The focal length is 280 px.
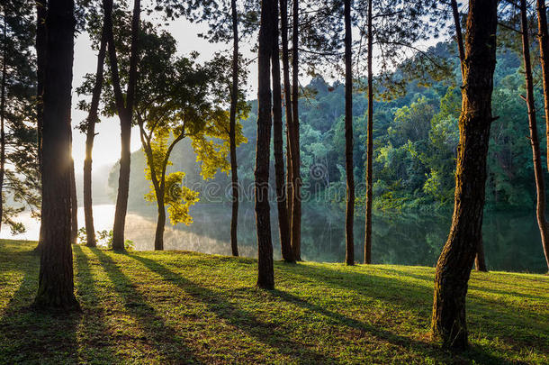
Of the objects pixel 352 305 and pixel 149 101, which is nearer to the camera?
pixel 352 305

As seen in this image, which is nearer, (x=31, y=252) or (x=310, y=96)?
(x=31, y=252)

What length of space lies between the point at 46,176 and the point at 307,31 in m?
10.2

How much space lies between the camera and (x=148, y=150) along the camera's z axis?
13.6 meters

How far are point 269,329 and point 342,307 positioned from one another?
1.50 metres

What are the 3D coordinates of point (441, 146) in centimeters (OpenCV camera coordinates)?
(2274, -490, 3762)

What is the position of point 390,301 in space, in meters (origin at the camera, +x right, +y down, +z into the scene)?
(2.10, 2.16, 5.01)

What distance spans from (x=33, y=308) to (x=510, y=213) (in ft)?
135

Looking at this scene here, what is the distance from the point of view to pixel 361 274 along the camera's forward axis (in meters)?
7.76

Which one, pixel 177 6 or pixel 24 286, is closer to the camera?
pixel 24 286

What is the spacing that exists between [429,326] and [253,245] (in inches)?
875

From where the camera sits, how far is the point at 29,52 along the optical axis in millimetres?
13398

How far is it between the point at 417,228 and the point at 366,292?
26046 millimetres

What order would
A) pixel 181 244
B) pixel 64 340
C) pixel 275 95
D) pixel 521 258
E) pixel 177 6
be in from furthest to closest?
pixel 181 244 > pixel 521 258 > pixel 177 6 > pixel 275 95 > pixel 64 340

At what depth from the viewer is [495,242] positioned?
20.1 meters

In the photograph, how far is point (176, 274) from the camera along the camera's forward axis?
652cm

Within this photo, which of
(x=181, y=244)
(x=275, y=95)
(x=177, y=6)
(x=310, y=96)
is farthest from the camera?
(x=181, y=244)

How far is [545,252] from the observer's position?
9.36 metres

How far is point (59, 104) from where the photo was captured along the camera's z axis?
392cm

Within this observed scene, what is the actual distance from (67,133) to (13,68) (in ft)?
48.5

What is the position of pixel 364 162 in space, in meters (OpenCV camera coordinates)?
(18.40, -4.07, 56.75)

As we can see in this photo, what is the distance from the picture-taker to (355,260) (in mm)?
17750

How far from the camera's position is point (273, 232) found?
30.3 meters
